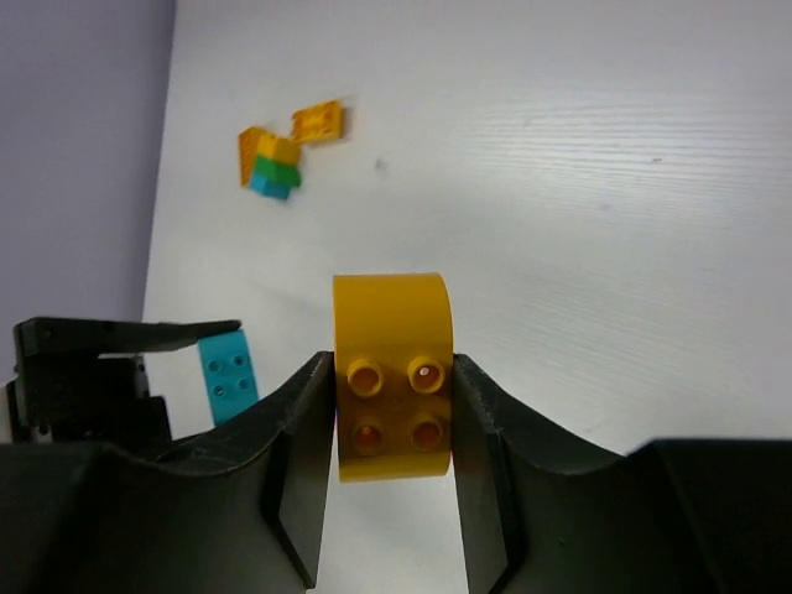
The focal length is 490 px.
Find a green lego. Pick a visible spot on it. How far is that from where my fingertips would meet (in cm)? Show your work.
Where the fingertips would meet: at (391, 363), depth: about 14.9 cm
Green lego: at (281, 173), depth: about 49.4 cm
Forward = object depth - fingertip depth = 49.4 - 14.9 = 34.5 cm
Right of the fingertips: about -11.2 cm
Down from the fingertips: about -14.4 cm
Straight-line distance = sqrt(forward^2 + right^2 + down^2) = sqrt(34.5^2 + (-11.2)^2 + (-14.4)^2) = 39.0 cm
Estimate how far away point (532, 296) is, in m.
0.335
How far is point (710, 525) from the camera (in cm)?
3.0
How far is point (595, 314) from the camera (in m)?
0.306
